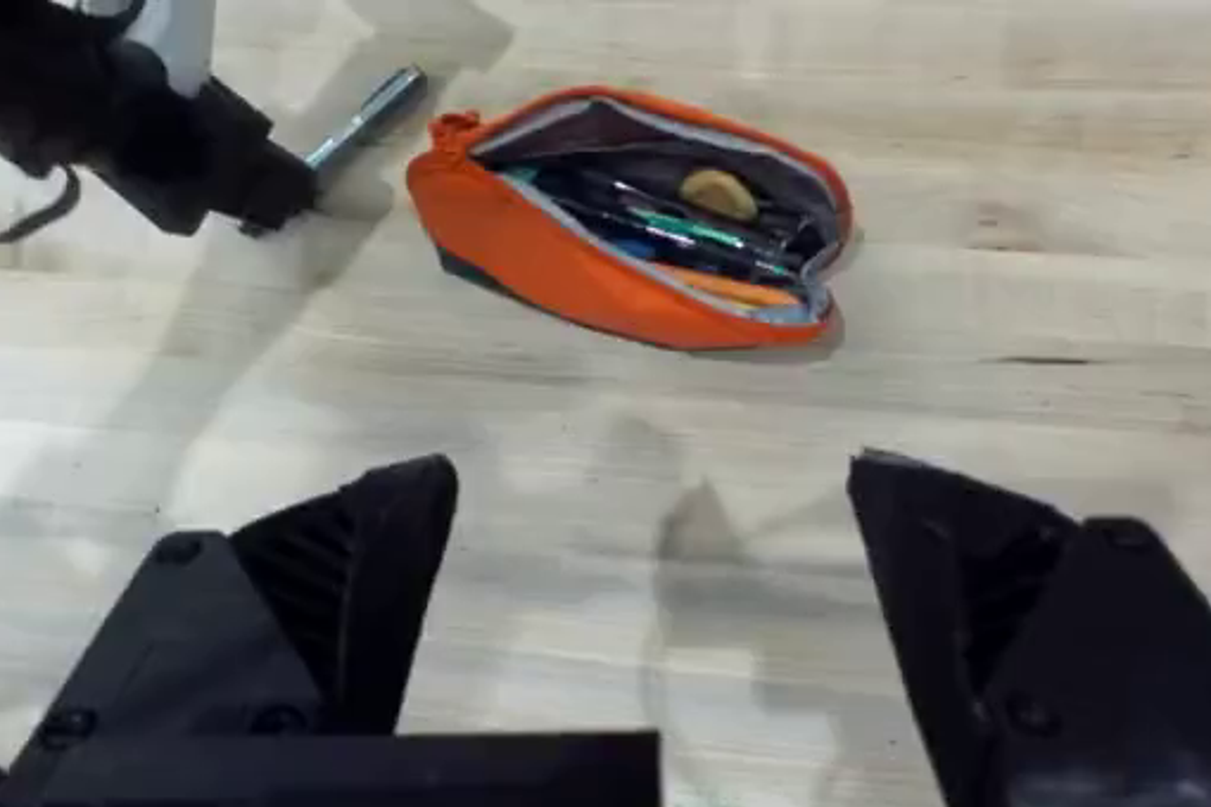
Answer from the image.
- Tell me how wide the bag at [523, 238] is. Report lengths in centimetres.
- 11.4 cm
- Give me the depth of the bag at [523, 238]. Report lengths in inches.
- 16.8 in
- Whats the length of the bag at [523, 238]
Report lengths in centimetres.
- 20.9 cm
